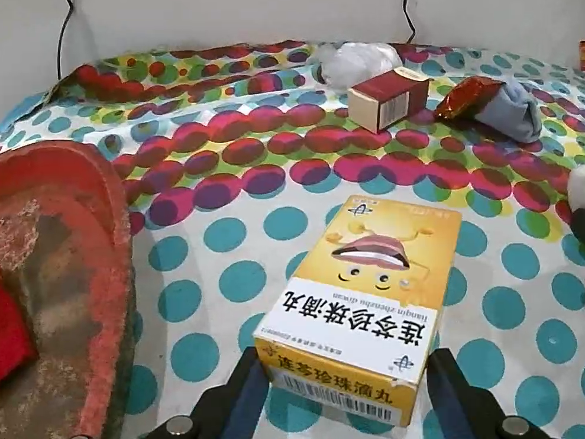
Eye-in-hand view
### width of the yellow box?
49 mm.

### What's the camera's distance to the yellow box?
101 mm.

